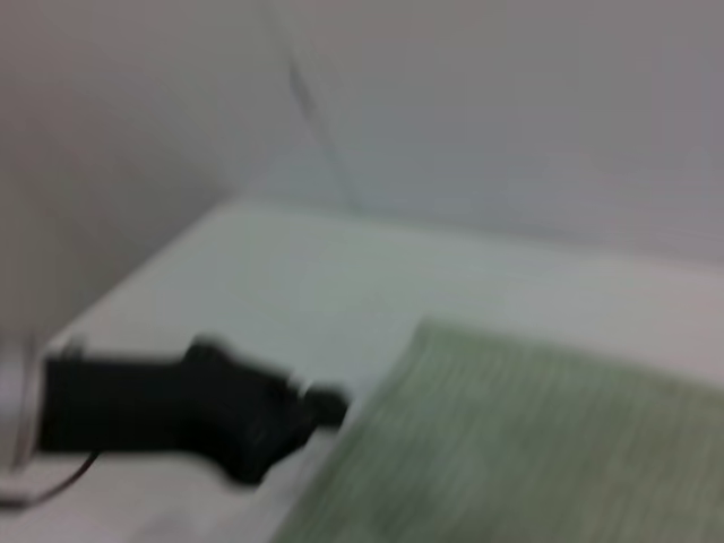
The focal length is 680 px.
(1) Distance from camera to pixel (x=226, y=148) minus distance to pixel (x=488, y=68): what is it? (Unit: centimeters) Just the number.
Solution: 24.0
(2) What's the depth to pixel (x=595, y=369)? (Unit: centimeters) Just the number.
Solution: 40.9
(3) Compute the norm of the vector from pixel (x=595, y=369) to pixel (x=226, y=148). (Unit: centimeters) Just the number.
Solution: 42.0
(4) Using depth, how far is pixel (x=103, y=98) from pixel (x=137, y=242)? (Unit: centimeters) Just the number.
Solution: 26.4
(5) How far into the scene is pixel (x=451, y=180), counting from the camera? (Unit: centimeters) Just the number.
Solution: 52.9
